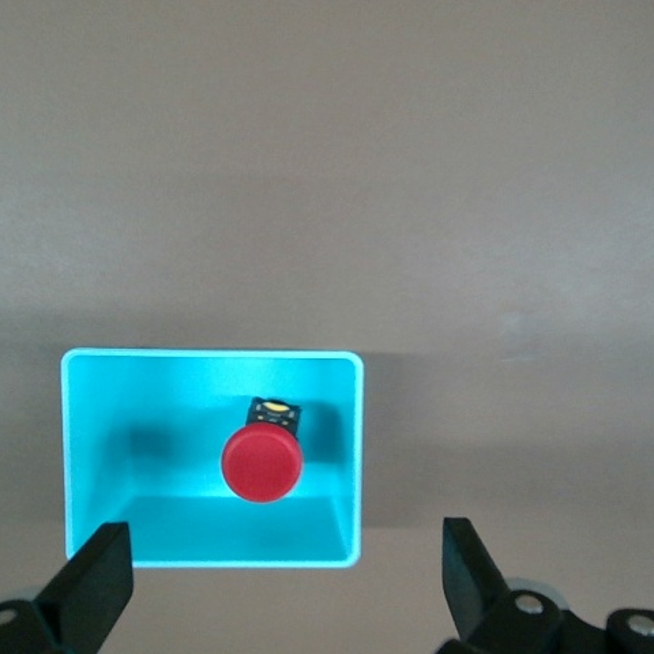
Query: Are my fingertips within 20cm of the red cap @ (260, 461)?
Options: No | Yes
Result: Yes
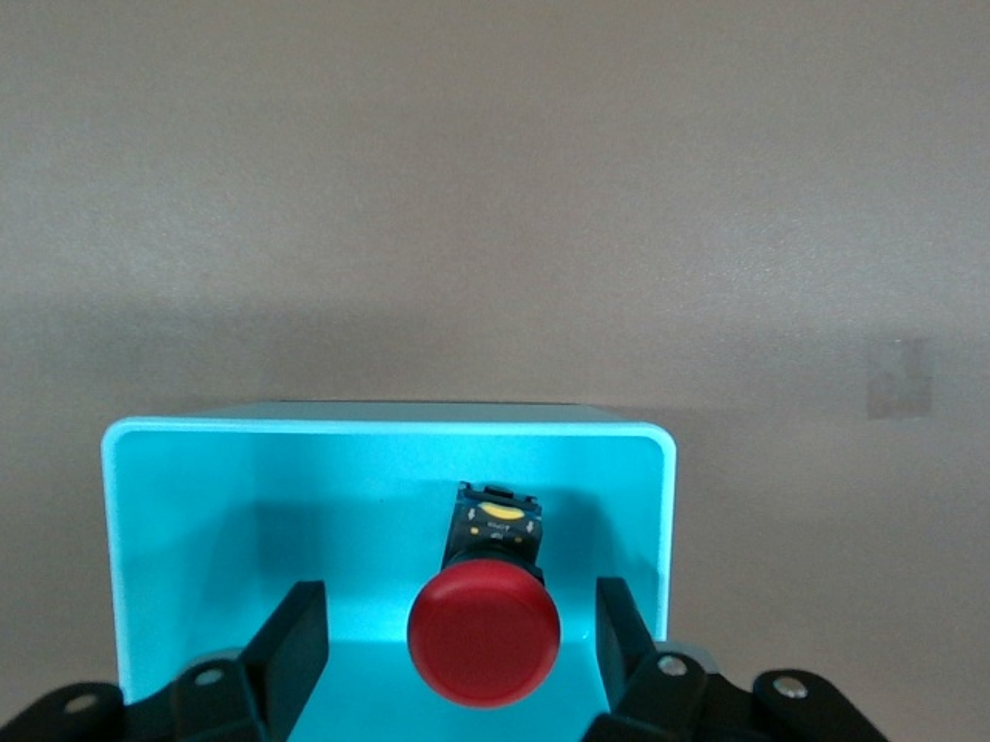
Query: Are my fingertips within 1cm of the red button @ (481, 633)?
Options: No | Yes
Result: No
